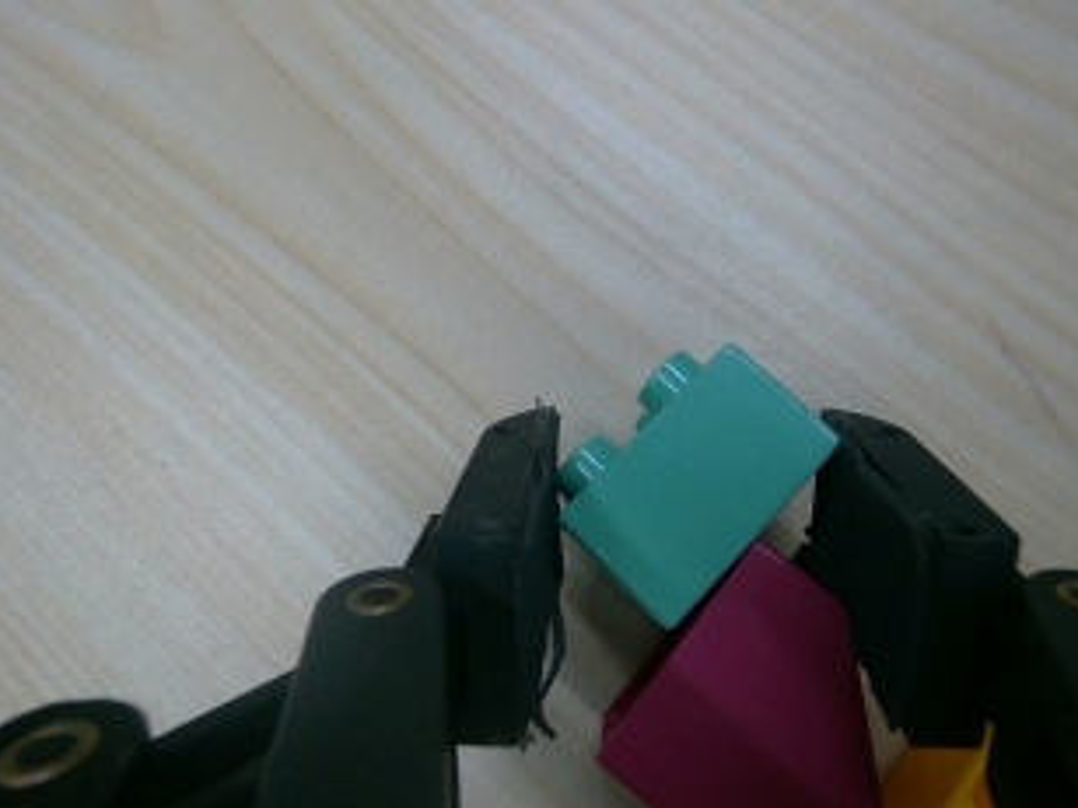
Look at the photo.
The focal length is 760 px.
Length of the studded teal plastic brick at pixel (694,480)?
Answer: 29 millimetres.
Say which is nearer to the lens: the pale wood-grain table at pixel (232,229) or the studded teal plastic brick at pixel (694,480).
Answer: The studded teal plastic brick.
What's the minimum gripper opening that fits around the studded teal plastic brick at pixel (694,480)?
Answer: 18 millimetres.
I'm wondering how far the pale wood-grain table at pixel (232,229) is from the studded teal plastic brick at pixel (694,480).
Answer: 100 millimetres.
